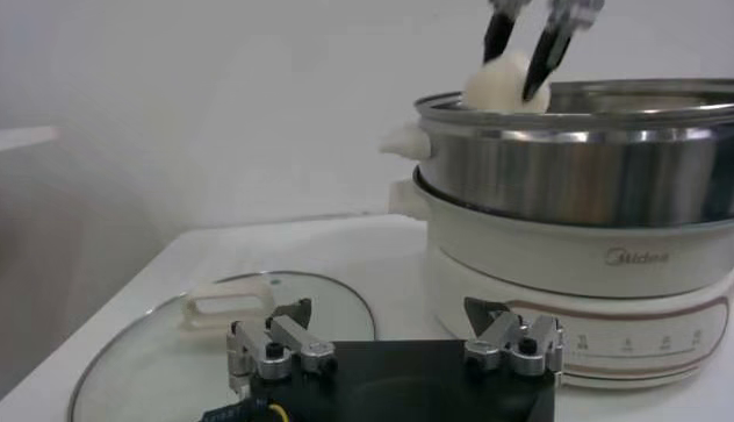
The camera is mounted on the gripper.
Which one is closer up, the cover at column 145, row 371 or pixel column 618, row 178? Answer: It looks like pixel column 618, row 178 is nearer.
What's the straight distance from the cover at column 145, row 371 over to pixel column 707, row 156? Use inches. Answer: My estimate is 18.7 in.
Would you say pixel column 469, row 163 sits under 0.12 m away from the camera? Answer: No
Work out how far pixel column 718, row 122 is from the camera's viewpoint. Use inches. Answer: 8.5 in, roughly.
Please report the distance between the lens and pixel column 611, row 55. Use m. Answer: Looks like 0.609 m.
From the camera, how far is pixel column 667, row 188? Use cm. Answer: I'd estimate 22.9 cm.
